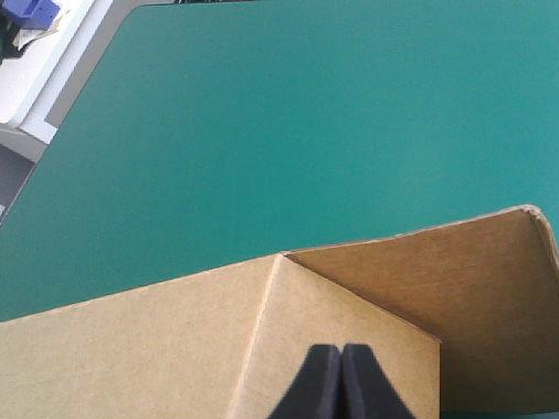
**How far forward until the jaws are level with the box @ <465, 317>?**
Close to 11 centimetres.

**Does reaching the box @ <465, 317> mean moving the hand left or right?**
Pretty sure it's right.

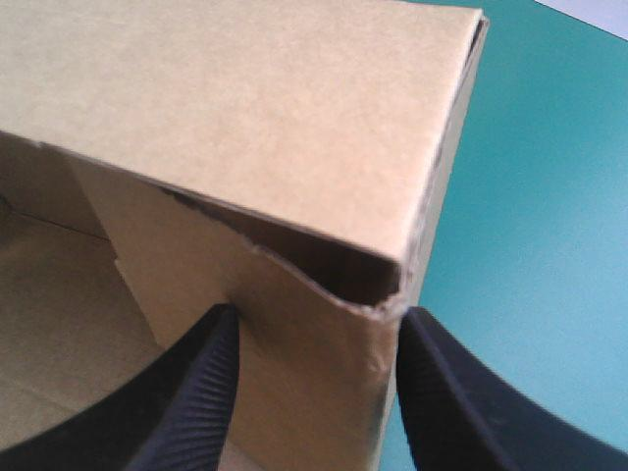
**Does reaching the box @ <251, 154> mean moving the hand left or right?**
Pretty sure it's left.

